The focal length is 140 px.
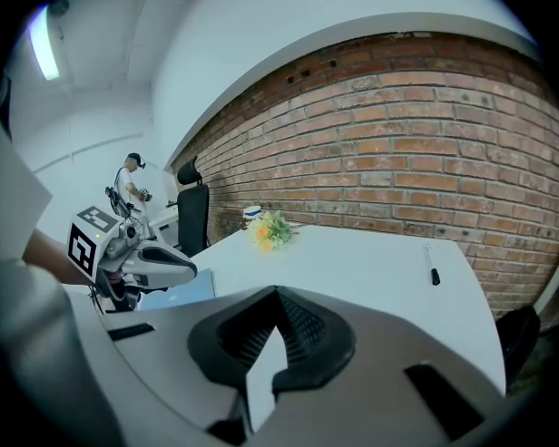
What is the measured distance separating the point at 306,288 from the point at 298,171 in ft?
1.675

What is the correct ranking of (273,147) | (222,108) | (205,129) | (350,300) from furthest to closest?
(205,129) > (222,108) > (273,147) > (350,300)

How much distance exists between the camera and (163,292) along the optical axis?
0.288 metres

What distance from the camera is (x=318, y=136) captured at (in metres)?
0.488

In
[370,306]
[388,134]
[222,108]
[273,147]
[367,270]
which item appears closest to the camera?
[370,306]

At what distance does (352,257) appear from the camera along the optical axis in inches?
12.81

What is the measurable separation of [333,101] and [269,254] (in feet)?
1.974

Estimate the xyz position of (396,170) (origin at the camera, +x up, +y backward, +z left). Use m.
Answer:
(0.180, -0.371, -0.402)

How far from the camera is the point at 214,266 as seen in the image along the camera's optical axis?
388 millimetres

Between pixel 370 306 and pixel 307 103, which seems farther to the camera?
pixel 307 103

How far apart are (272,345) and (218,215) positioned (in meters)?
1.300

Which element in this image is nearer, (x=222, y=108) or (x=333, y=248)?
(x=333, y=248)

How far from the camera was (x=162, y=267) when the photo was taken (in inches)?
5.82

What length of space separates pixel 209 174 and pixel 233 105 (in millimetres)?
648

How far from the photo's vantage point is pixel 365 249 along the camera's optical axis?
1.108ft

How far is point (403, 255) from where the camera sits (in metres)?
0.278

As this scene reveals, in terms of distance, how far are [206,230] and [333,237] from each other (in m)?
0.773

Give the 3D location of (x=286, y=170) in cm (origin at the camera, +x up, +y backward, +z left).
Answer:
(26.3, -64.5, -3.3)

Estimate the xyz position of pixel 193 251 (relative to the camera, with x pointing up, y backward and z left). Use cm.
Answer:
(-20.6, -89.4, 62.1)

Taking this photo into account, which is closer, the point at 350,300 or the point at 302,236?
the point at 350,300

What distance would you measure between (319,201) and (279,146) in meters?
0.330

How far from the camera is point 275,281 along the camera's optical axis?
30.1cm

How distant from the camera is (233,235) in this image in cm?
58.1
